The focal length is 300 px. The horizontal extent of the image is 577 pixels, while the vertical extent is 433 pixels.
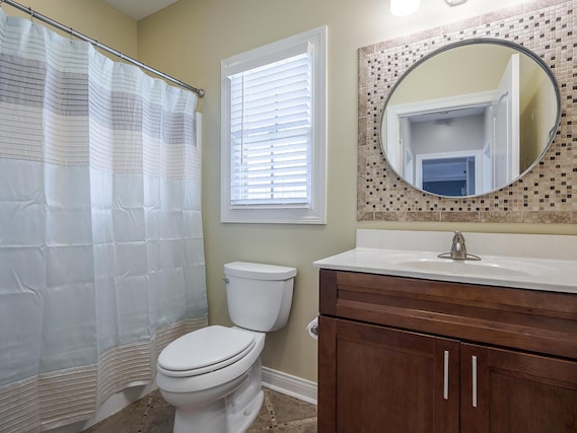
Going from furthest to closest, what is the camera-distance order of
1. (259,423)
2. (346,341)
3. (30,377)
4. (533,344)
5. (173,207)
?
(173,207) → (259,423) → (30,377) → (346,341) → (533,344)

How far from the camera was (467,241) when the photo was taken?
1.30m

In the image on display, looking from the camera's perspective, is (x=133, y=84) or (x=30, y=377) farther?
(x=133, y=84)

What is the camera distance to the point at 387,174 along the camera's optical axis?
150 centimetres

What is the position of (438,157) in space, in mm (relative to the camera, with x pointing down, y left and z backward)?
(-279, -713, -1403)

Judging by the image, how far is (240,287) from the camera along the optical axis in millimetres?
1685

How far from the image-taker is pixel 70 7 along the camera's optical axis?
2.05 metres

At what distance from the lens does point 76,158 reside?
1.41 m

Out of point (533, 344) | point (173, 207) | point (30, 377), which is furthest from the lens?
point (173, 207)

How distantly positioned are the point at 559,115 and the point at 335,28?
1121 mm

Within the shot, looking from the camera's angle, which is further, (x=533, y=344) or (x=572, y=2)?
(x=572, y=2)

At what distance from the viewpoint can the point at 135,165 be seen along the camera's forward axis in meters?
1.65

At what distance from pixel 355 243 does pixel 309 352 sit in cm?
68

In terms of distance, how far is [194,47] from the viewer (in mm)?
2178

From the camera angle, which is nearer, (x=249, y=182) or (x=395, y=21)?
(x=395, y=21)

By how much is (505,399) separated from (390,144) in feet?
3.60

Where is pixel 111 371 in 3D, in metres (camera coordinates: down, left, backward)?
(0.79, 0.90, -1.55)

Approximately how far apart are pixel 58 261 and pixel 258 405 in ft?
3.94

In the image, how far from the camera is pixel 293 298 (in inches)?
68.9

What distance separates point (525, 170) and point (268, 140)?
51.7 inches

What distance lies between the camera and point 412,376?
0.95 m

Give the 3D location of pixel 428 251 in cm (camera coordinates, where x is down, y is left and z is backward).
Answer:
(16, -65, -137)

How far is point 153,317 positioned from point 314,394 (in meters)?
1.01
